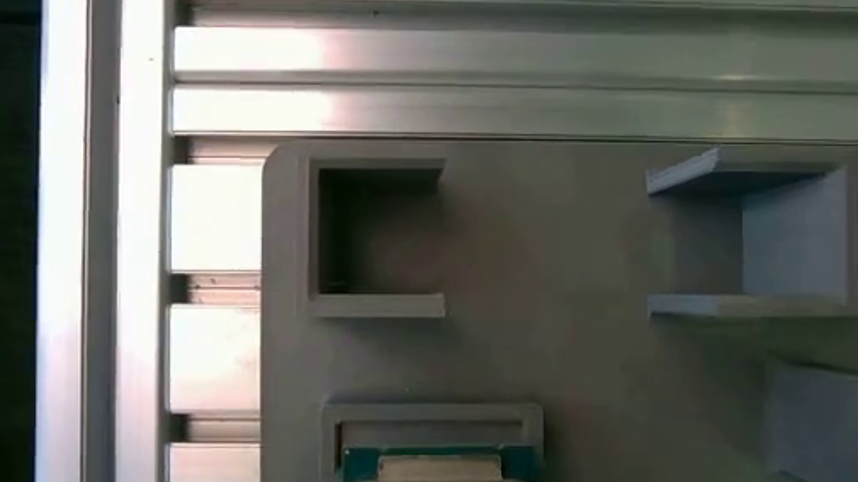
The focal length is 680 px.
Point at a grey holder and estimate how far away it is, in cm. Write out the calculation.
Pixel: (763, 229)
Edges: (668, 233), (855, 233)
Apparent size = 855 - 668 = 187 px
Real size ≈ 4.7 cm
Depth = focal length × real size / apparent size = 680 × 4.7 / 187 = 17.1 cm
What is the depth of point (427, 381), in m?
0.184
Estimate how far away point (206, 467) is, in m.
0.189
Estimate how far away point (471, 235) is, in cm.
18.5
